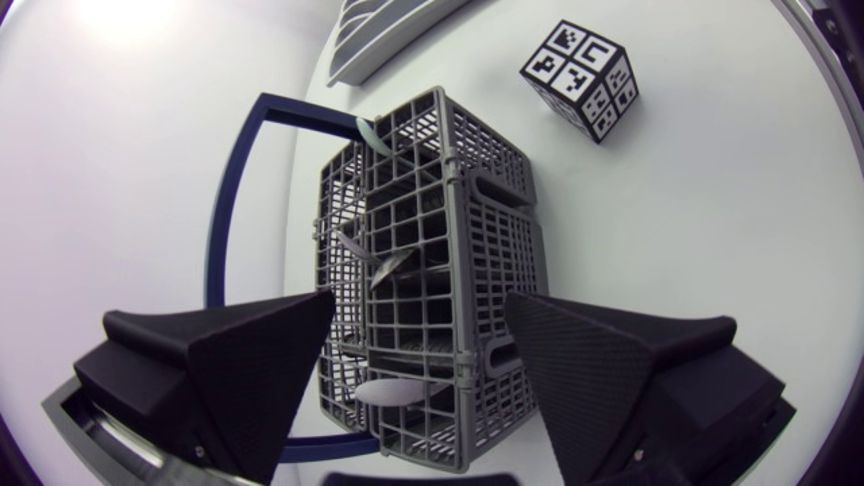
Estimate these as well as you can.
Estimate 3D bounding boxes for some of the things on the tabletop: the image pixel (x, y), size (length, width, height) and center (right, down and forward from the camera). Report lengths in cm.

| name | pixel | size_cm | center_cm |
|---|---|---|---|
| black and white marker cube | [586, 77] | [7.0, 6.1, 6.1] | [11.8, -11.5, 18.8] |

